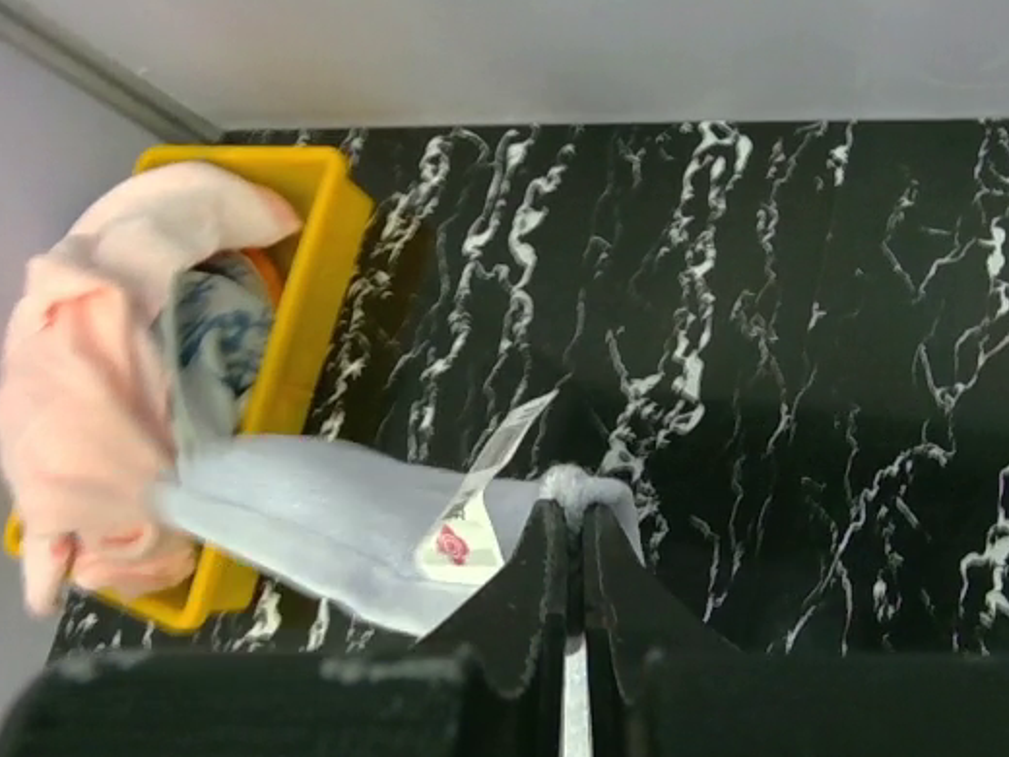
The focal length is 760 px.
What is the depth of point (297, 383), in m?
0.583
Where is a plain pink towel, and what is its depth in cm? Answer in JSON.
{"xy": [80, 406], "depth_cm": 51.8}
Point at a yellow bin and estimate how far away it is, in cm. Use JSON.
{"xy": [317, 257], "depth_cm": 57.4}
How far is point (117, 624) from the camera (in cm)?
64.1
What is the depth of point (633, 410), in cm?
49.3
